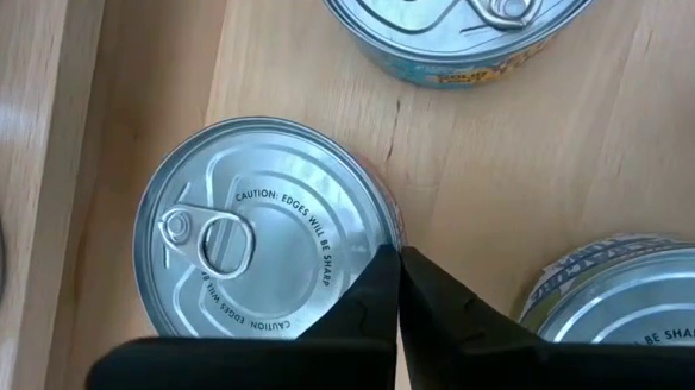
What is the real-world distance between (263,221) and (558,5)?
94 millimetres

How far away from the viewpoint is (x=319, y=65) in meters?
0.137

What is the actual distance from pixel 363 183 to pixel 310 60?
56mm

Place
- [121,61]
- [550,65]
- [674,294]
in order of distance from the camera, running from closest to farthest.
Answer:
[674,294] < [550,65] < [121,61]

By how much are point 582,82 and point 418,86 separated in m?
0.051

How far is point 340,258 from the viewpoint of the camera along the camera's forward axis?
109 mm

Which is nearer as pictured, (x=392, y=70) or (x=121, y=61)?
(x=392, y=70)

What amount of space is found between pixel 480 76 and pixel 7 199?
0.144 m

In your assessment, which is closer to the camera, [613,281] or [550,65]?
[613,281]

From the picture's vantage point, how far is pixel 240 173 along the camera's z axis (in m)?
0.113

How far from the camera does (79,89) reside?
121 millimetres

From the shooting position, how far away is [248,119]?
112mm

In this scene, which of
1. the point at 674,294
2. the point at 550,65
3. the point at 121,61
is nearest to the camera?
the point at 674,294

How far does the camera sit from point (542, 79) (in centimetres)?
12.0

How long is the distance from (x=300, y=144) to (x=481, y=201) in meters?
0.062

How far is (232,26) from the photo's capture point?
0.474 feet

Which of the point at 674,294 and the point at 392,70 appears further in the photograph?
the point at 392,70

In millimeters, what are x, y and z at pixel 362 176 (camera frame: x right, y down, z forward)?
(4, -5, 109)

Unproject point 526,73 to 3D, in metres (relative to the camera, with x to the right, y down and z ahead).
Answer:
(0.057, -0.039, 0.121)

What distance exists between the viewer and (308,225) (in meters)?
0.110

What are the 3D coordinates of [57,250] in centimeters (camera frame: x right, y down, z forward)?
(-9.6, 1.8, 12.9)

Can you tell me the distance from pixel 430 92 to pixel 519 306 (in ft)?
0.253

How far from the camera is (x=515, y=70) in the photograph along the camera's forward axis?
12.1 centimetres
